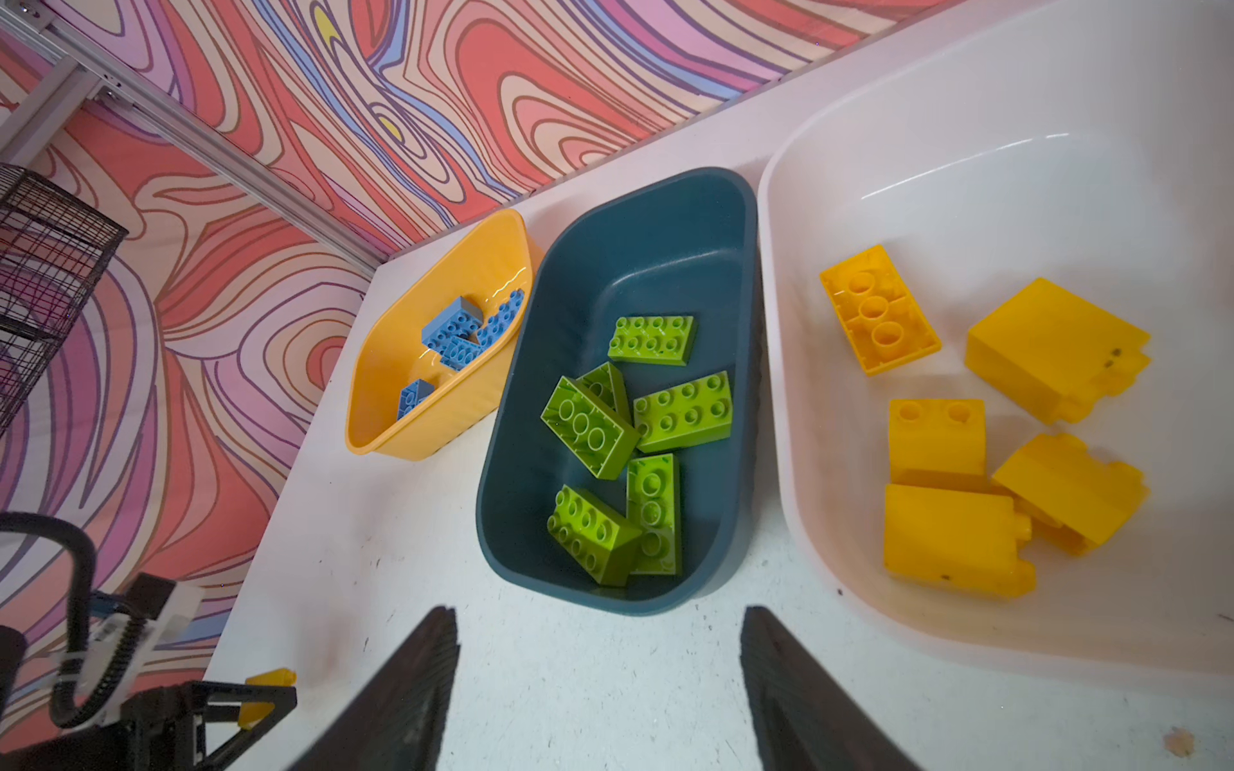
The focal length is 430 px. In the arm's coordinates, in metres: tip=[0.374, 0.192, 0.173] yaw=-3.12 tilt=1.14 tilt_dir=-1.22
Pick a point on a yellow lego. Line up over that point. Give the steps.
Yellow lego: at (1056, 351)
Spot straight below the gripper: (779, 655)
Gap right in the picture ≈ 0.134 m
Gap up in the picture ≈ 0.089 m
Picture right, in the arm's axes = (cos(yaw), sin(yaw)) = (cos(-3.12), sin(-3.12)) = (-1.000, -0.022)
Picture up, in the arm's axes = (-sin(yaw), cos(yaw)) = (0.022, -1.000)
Move = gap right · picture right + gap up · picture up = 0.134 · (-1.000, -0.022) + 0.089 · (0.022, -1.000) = (-0.132, -0.092) m
New position = tip + move = (0.374, 0.192) + (-0.132, -0.092) = (0.242, 0.100) m
Length of the move = √((-0.132)² + (-0.092)²) = 0.161 m
Lined up to begin with (within 0.02 m)? 0.161 ≥ 0.02, so no
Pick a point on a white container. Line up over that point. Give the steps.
White container: at (1038, 153)
Spot straight below the gripper: (779, 655)
Gap right in the picture ≈ 0.179 m
Gap up in the picture ≈ 0.200 m
Picture right, in the arm's axes = (cos(yaw), sin(yaw)) = (cos(-3.12), sin(-3.12)) = (-1.000, -0.022)
Picture up, in the arm's axes = (-sin(yaw), cos(yaw)) = (0.022, -1.000)
Move = gap right · picture right + gap up · picture up = 0.179 · (-1.000, -0.022) + 0.200 · (0.022, -1.000) = (-0.175, -0.204) m
New position = tip + move = (0.374, 0.192) + (-0.175, -0.204) = (0.199, -0.012) m
Length of the move = √((-0.175)² + (-0.204)²) = 0.269 m
Lined up to begin with (within 0.02 m)? 0.269 ≥ 0.02, so no
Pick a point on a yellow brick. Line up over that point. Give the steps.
Yellow brick: at (953, 536)
Spot straight below the gripper: (779, 655)
Gap right in the picture ≈ 0.080 m
Gap up in the picture ≈ 0.033 m
Picture right, in the arm's axes = (cos(yaw), sin(yaw)) = (cos(-3.12), sin(-3.12)) = (-1.000, -0.022)
Picture up, in the arm's axes = (-sin(yaw), cos(yaw)) = (0.022, -1.000)
Move = gap right · picture right + gap up · picture up = 0.080 · (-1.000, -0.022) + 0.033 · (0.022, -1.000) = (-0.079, -0.035) m
New position = tip + move = (0.374, 0.192) + (-0.079, -0.035) = (0.295, 0.157) m
Length of the move = √((-0.079)² + (-0.035)²) = 0.086 m
Lined up to begin with (within 0.02 m)? 0.086 ≥ 0.02, so no
